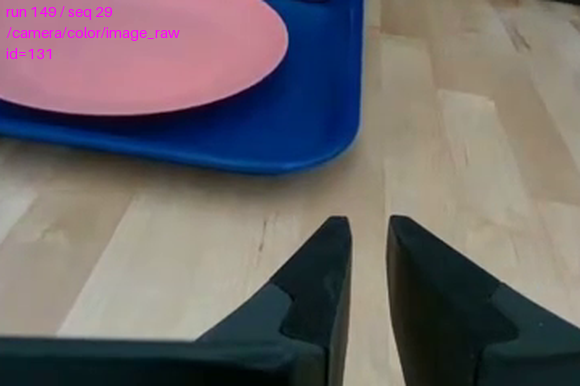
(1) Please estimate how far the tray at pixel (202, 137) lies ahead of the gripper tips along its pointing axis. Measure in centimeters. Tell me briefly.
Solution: Around 23.5 centimetres to go.
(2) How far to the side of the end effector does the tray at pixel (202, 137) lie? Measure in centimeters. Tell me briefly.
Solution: I'd say 8.9 centimetres to the left.
